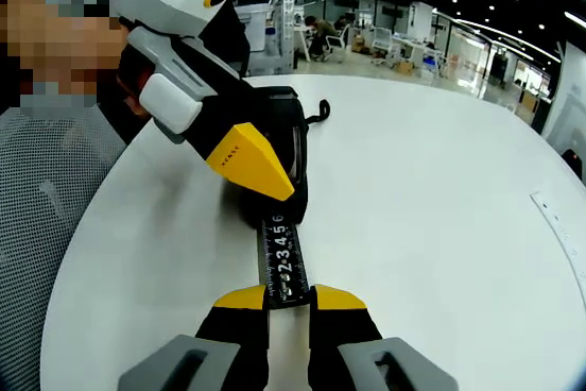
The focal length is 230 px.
the tape measure at (x=283, y=271) or the people at (x=324, y=29) nearer to camera
Reply in plain English.
=> The tape measure, by the look of it.
Does the tape measure at (x=283, y=271) surpass 0.0097 m in width?
=> Yes.
